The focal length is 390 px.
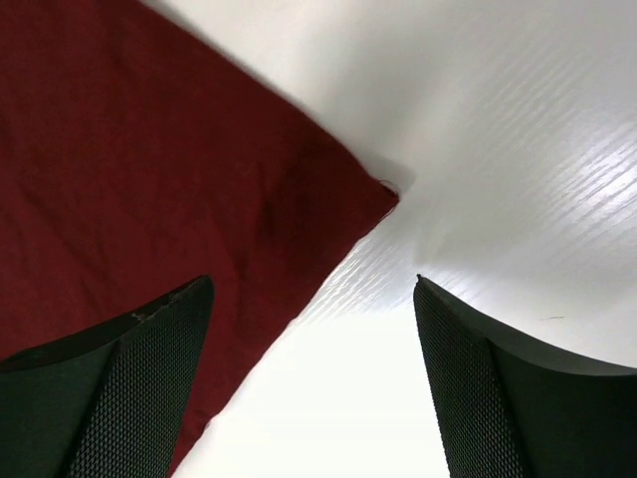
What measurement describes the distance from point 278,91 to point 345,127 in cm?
2.9

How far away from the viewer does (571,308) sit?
0.495 feet

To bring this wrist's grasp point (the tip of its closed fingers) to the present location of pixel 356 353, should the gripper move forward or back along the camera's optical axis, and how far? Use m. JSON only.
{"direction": "forward", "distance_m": 0.035}

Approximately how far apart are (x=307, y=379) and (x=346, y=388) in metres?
0.021

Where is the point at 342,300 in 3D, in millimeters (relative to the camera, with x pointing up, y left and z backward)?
(-29, -7, -175)

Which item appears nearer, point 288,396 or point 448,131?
point 448,131

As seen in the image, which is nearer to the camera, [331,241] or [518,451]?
[518,451]

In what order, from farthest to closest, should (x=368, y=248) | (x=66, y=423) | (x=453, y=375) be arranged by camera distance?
(x=368, y=248), (x=453, y=375), (x=66, y=423)

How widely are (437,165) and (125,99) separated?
0.129 meters

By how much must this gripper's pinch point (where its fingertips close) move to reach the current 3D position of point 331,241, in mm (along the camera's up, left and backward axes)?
(17, -8, -15)

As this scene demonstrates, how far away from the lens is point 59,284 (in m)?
0.213

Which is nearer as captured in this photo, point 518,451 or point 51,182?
point 518,451

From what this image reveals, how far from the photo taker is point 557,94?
124mm

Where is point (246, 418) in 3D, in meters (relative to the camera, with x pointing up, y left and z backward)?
(-0.104, 0.046, -0.221)

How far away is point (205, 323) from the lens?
0.467 feet

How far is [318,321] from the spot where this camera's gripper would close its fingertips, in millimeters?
39

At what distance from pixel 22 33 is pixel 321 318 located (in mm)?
175

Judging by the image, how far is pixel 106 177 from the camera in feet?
0.589

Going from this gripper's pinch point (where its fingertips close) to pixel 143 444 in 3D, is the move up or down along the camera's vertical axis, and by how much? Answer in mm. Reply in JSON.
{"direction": "down", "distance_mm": 32}

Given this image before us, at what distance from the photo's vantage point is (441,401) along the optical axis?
113 mm

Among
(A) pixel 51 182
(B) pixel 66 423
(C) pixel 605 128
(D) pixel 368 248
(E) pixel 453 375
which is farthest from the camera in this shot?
(A) pixel 51 182

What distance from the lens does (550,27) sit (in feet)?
0.388

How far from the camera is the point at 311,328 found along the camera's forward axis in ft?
0.607

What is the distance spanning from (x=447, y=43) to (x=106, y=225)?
17.1 centimetres

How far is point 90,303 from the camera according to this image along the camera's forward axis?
21.3cm

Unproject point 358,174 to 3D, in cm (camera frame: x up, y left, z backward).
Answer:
(2.4, -1.2, -15.0)

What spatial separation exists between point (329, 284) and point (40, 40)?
0.519 feet
